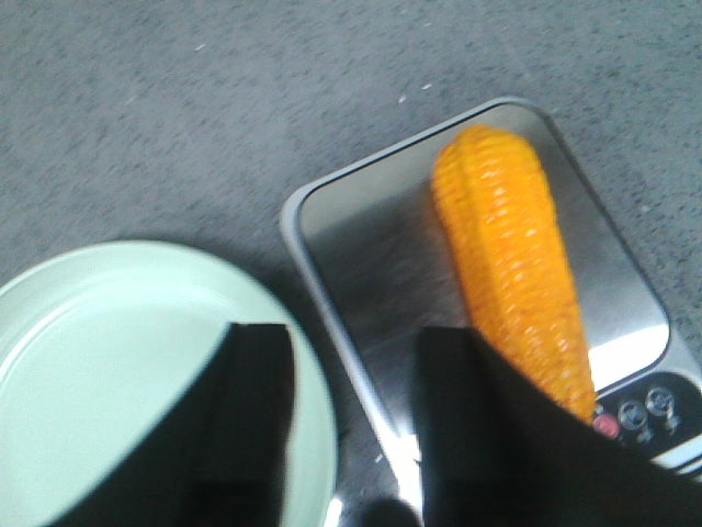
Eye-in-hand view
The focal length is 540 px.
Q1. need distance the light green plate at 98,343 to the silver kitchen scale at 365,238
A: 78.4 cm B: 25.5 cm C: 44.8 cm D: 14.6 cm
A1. D

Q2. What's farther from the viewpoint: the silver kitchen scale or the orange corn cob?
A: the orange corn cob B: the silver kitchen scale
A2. B

